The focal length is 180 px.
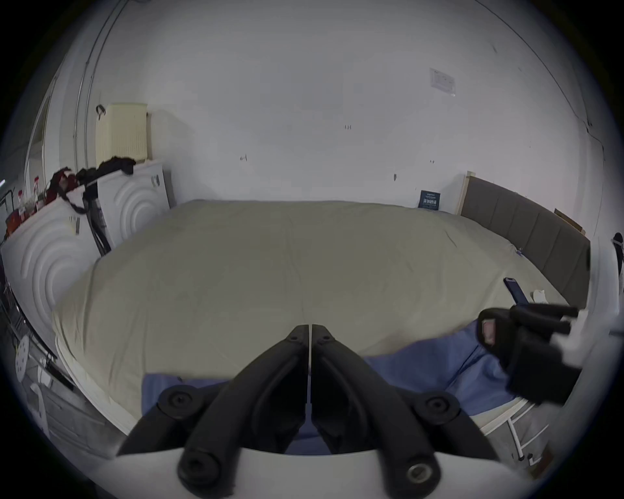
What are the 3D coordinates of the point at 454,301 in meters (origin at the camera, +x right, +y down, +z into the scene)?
(0.363, 0.131, 0.369)

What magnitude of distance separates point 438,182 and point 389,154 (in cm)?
43.8

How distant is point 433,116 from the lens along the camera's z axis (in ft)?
2.74

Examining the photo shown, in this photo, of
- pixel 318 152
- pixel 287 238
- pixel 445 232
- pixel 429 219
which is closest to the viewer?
pixel 287 238

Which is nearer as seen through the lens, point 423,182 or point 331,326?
point 331,326

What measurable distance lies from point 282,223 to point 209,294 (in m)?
0.42

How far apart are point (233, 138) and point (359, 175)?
840 mm

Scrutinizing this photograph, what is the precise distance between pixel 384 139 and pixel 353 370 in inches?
48.81

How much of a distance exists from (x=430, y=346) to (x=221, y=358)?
1.193 ft

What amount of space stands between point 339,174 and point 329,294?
899 millimetres

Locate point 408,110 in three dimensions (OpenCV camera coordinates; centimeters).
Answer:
(61.1, -88.7, 84.3)

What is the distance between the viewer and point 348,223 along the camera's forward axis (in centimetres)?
75.6

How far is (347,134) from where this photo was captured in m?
0.96

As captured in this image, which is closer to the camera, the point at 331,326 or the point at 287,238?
the point at 331,326

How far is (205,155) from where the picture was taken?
1.00 m

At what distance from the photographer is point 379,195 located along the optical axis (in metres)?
1.14

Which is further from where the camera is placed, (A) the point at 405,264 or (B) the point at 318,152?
(B) the point at 318,152

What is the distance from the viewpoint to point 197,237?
60.1 cm

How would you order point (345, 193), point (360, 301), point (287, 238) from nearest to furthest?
point (360, 301), point (287, 238), point (345, 193)

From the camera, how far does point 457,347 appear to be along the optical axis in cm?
22.6

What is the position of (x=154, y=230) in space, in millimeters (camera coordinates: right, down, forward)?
(-744, -93, 658)

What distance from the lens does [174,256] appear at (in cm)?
49.3

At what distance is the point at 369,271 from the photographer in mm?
472
